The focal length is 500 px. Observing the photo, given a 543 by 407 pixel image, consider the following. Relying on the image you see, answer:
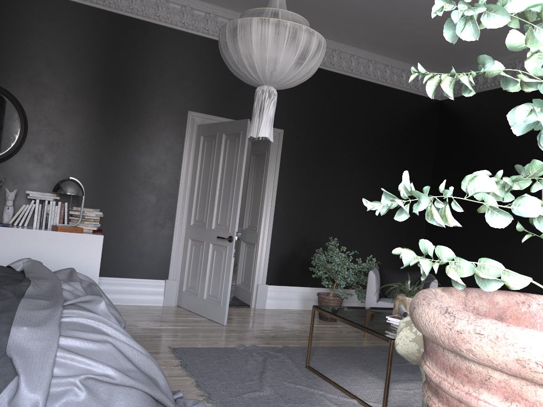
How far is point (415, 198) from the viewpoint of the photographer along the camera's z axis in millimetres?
8107

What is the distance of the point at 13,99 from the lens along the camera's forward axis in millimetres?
5532

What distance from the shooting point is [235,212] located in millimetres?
5684

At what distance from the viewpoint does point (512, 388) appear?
1.28 ft

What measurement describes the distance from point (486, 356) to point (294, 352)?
466cm

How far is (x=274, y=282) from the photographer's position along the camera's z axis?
705 cm

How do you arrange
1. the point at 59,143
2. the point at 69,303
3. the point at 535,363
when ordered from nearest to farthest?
the point at 535,363
the point at 69,303
the point at 59,143

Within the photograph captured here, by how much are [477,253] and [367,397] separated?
4148 millimetres

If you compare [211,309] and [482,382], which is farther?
[211,309]

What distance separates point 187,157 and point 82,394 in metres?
4.53

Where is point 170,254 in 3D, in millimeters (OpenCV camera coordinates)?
(-1307, 663, 6396)

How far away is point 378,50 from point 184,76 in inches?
115

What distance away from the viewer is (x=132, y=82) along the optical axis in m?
6.13

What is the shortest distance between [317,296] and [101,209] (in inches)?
131

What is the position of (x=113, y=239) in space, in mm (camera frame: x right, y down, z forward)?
(-1939, 438, 6086)

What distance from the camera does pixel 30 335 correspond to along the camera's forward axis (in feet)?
7.33

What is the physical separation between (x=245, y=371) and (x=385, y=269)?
2.82 meters

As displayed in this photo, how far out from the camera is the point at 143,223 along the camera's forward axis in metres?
6.24

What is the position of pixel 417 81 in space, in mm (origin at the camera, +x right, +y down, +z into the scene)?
(2332, -1955, 7996)

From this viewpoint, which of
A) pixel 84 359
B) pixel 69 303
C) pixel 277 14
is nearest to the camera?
pixel 84 359

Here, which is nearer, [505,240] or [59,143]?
[59,143]

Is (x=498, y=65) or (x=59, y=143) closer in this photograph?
(x=498, y=65)

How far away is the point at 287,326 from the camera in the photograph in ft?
19.7
